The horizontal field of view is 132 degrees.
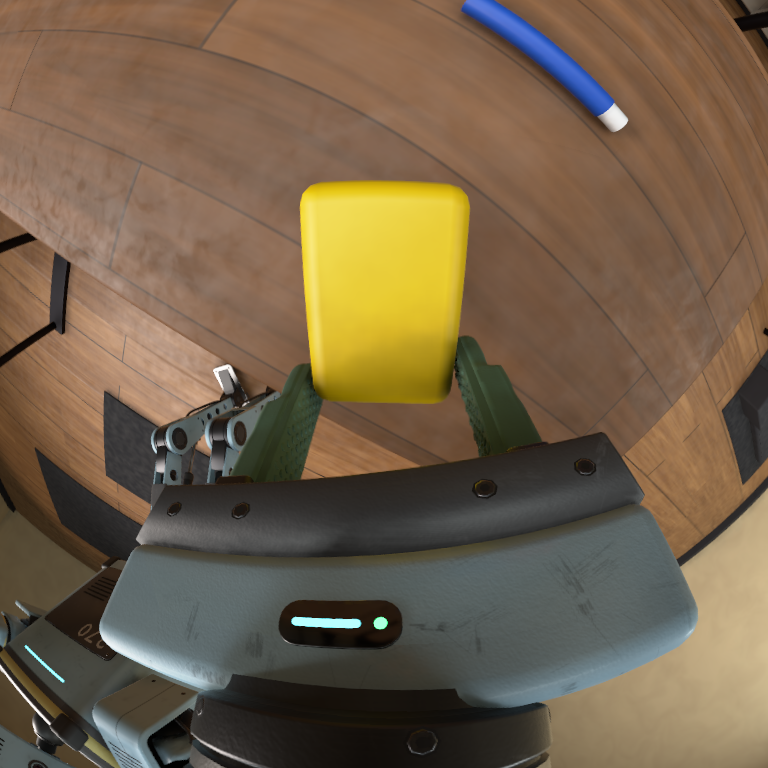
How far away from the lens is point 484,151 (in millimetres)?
209

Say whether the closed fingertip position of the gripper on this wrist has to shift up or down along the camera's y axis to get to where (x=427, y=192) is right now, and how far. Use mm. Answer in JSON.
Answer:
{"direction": "up", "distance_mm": 55}

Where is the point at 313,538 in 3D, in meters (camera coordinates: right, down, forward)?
(-0.013, 0.028, 0.055)

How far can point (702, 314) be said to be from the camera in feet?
0.861

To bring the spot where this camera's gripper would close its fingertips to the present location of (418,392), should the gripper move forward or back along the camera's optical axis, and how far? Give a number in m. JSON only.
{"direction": "back", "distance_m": 0.018}

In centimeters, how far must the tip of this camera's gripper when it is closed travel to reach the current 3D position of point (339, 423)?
21.1

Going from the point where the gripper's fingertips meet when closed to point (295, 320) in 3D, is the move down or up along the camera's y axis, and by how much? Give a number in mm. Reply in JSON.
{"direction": "up", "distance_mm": 50}

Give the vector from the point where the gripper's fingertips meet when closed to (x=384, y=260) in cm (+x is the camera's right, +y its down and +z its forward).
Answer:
(0.0, -3.5, -4.6)

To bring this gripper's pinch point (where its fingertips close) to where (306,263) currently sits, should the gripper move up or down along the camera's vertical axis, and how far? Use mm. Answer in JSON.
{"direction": "up", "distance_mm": 35}

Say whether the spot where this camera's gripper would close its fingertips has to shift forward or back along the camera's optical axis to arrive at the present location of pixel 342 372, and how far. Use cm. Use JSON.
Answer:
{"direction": "back", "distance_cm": 2.2}

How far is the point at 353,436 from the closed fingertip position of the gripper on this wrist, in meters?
1.264

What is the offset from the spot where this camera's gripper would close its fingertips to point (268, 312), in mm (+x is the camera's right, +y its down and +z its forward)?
(-106, -58, 134)

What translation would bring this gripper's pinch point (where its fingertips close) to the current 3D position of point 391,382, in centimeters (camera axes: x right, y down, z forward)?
(0.3, 0.7, -2.0)

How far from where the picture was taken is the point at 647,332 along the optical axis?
0.923ft

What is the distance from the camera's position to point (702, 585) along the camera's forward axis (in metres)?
1.990

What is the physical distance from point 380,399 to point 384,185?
83 mm

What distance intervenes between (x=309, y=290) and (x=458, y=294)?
54 millimetres

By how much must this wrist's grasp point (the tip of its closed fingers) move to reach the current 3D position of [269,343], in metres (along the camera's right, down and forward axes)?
(-0.110, -0.032, 0.150)

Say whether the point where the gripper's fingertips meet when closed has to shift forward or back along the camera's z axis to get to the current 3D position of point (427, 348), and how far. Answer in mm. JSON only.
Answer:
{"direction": "back", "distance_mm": 29}
